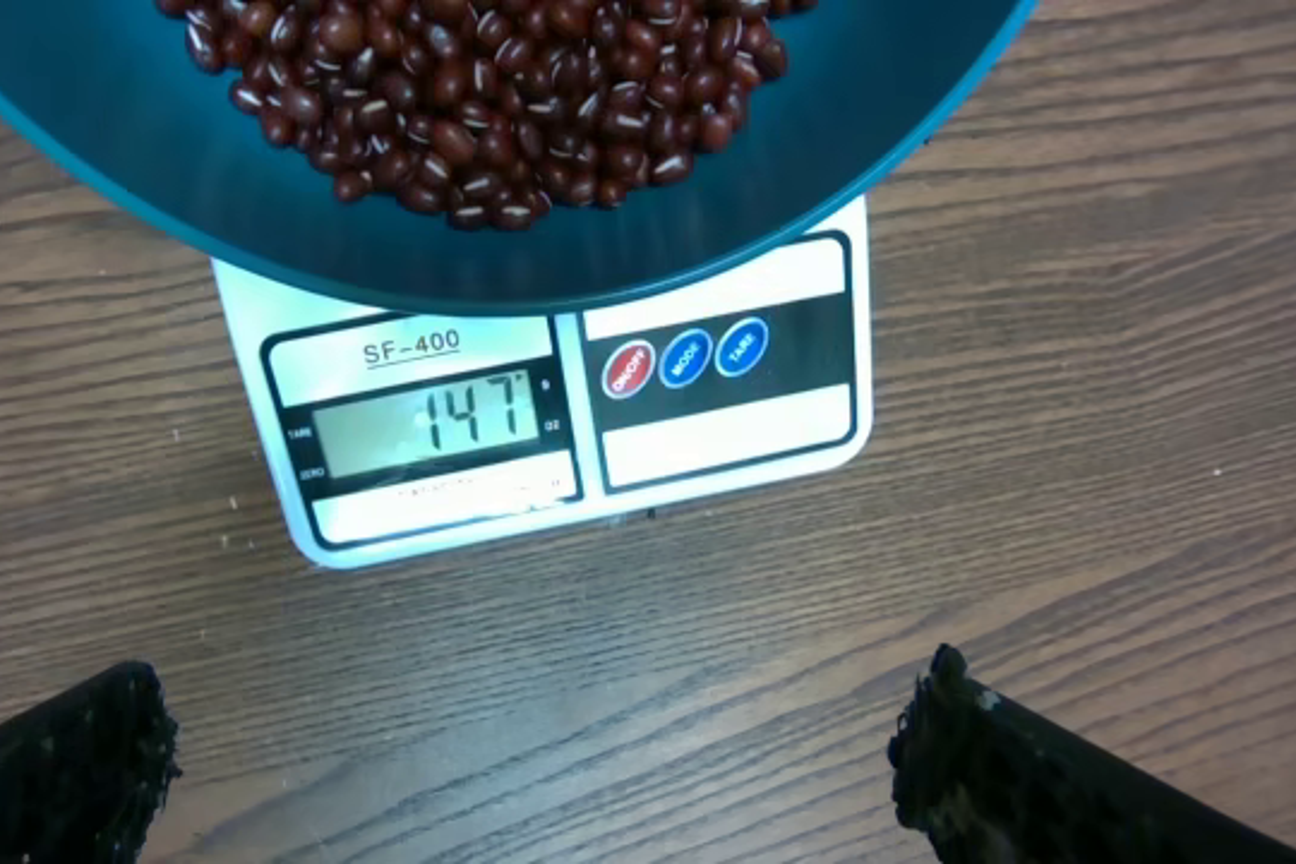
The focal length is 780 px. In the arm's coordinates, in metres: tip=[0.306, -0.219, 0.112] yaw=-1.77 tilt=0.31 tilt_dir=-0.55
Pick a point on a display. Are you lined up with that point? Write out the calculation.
Display: pixel (466, 416)
Going straight down, the gripper lands at: (503, 500)
Error right in the image ≈ -0.008 m
Error up in the image ≈ 0.022 m
Image right, in the arm's axes = (cos(yaw), sin(yaw)) = (cos(-1.77), sin(-1.77)) = (-0.198, -0.980)
Image up, in the arm's axes = (-sin(yaw), cos(yaw)) = (0.980, -0.198)
Move = error right × image right + error up × image up = -0.008 × (-0.198, -0.980) + 0.022 × (0.980, -0.198) = (0.023, 0.003) m
Goal = tip + move = (0.306, -0.219) + (0.023, 0.003) = (0.329, -0.216) m
Distance to move = √(0.023² + 0.003²) = 0.023 m
Lined up (within 0.02 m)? 0.023 ≥ 0.02, so no
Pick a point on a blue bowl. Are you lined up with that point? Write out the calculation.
Blue bowl: pixel (78, 63)
Going straight down, the gripper lands at: (503, 500)
Error right in the image ≈ -0.065 m
Error up in the image ≈ 0.083 m
Image right, in the arm's axes = (cos(yaw), sin(yaw)) = (cos(-1.77), sin(-1.77)) = (-0.198, -0.980)
Image up, in the arm's axes = (-sin(yaw), cos(yaw)) = (0.980, -0.198)
Move = error right × image right + error up × image up = -0.065 × (-0.198, -0.980) + 0.083 × (0.980, -0.198) = (0.094, 0.047) m
Goal = tip + move = (0.306, -0.219) + (0.094, 0.047) = (0.400, -0.172) m
Distance to move = √(0.094² + 0.047²) = 0.105 m
Lined up (within 0.02 m)? 0.105 ≥ 0.02, so no
